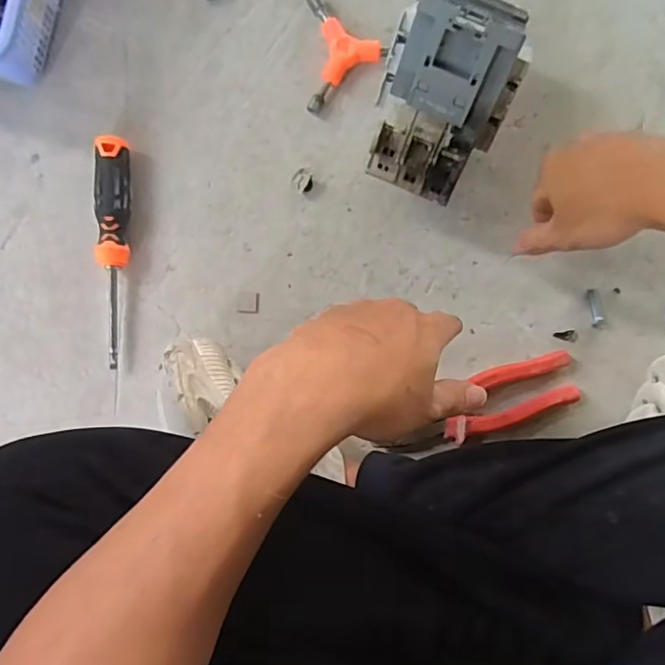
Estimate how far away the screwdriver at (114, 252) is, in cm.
48.0
